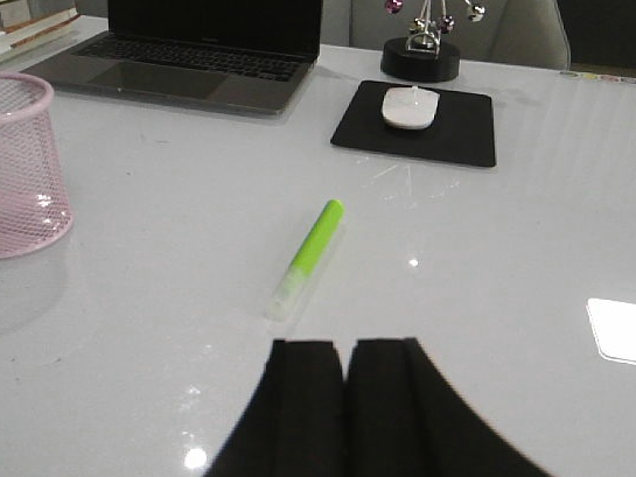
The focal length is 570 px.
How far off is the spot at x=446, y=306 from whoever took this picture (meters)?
0.378 meters
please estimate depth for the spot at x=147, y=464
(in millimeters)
275 millimeters
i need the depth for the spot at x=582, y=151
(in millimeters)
594 millimeters
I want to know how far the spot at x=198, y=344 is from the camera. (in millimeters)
339 millimeters
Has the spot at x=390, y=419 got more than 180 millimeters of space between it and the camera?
no
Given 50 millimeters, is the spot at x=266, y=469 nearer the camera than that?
no
